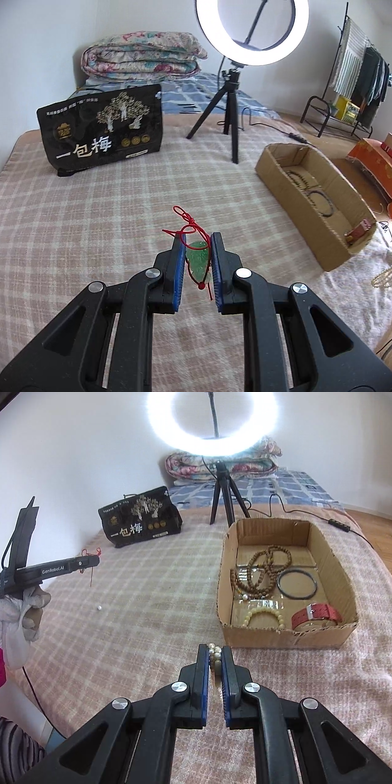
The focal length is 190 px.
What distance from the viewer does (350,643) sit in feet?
0.608

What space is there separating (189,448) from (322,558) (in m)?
0.362

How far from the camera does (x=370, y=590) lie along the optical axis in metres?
0.231

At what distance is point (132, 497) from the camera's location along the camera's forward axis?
468 mm

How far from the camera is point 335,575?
0.226 metres

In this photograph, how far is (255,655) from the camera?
0.716 feet

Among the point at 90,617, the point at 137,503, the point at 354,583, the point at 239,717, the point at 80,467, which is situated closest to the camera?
the point at 239,717

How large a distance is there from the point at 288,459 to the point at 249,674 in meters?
1.732

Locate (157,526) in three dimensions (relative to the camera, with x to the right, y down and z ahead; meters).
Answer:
(-0.111, -0.174, 0.517)

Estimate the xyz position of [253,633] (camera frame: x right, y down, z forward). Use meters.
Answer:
(0.058, 0.045, 0.183)

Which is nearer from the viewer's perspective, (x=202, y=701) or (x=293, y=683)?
(x=202, y=701)

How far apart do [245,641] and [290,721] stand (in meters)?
0.147

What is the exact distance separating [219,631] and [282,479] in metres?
1.131

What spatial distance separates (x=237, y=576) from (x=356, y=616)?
0.201 meters

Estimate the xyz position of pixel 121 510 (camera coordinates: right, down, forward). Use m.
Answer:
(-0.219, -0.228, 0.496)

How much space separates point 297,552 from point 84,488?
812 millimetres

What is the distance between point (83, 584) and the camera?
1.480 ft

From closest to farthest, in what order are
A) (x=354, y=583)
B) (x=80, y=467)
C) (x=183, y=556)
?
1. (x=354, y=583)
2. (x=183, y=556)
3. (x=80, y=467)

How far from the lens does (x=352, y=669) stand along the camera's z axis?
16.0 cm

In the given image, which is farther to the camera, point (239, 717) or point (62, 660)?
point (62, 660)

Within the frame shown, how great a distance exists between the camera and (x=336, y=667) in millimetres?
171

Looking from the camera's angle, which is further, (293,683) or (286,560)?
(286,560)

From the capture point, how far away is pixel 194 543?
461 millimetres
